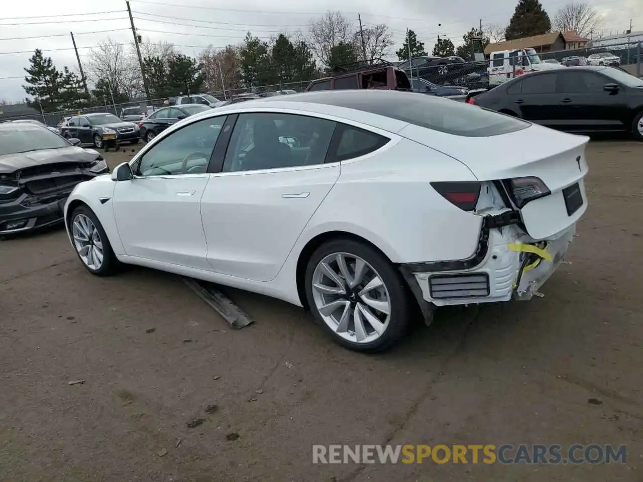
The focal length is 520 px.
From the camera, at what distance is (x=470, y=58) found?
156ft

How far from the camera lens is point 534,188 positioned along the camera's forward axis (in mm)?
2850

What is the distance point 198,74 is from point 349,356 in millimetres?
53940

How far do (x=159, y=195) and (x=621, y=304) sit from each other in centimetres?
364

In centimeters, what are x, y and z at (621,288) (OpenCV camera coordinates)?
(229, 37, 395)

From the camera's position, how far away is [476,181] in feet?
8.87

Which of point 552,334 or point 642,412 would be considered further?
point 552,334

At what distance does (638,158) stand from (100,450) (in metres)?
9.01

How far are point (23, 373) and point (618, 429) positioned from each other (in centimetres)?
362

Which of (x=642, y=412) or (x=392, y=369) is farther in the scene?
(x=392, y=369)

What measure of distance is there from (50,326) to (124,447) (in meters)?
1.99

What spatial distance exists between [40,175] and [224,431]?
6.05 metres

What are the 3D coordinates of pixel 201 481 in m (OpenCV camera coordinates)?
(-0.56, 1.13, 2.43)

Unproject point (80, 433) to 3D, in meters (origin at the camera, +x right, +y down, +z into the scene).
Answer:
(-1.32, 1.06, 2.83)

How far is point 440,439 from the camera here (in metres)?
2.56

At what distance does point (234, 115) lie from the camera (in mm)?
3947

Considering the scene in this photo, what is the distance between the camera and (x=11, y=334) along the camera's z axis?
414 centimetres

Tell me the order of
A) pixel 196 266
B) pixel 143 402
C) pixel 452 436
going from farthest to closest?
1. pixel 196 266
2. pixel 143 402
3. pixel 452 436

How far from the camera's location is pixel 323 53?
7938cm

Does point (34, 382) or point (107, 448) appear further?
point (34, 382)

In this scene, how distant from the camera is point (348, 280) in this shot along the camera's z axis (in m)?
3.27

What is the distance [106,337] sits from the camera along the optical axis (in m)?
3.97

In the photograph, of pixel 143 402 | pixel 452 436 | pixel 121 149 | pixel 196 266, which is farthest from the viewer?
pixel 121 149
